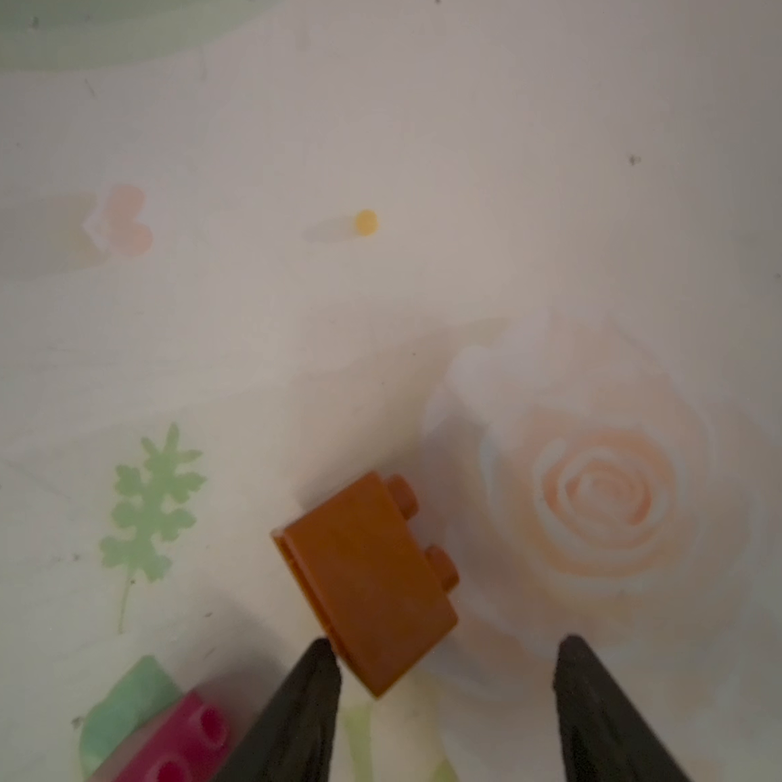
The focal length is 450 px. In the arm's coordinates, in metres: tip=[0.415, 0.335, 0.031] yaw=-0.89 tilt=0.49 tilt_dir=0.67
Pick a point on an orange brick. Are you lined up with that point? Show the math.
Orange brick: at (371, 581)
Where the gripper would land: (448, 638)
Offset right in the picture ~ -0.018 m
Offset up in the picture ~ 0.013 m
Picture right, in the arm's axes = (cos(yaw), sin(yaw)) = (cos(-0.89), sin(-0.89)) = (0.629, -0.777)
Picture up, in the arm's axes = (-sin(yaw), cos(yaw)) = (0.777, 0.629)
Move = offset right * picture right + offset up * picture up = -0.018 * (0.629, -0.777) + 0.013 * (0.777, 0.629) = (-0.001, 0.022) m
Goal = tip + move = (0.415, 0.335) + (-0.001, 0.022) = (0.414, 0.357) m
Length of the move = sqrt((-0.001)**2 + 0.022**2) = 0.022 m
Lined up (within 0.02 m)? 0.022 >= 0.02, so no
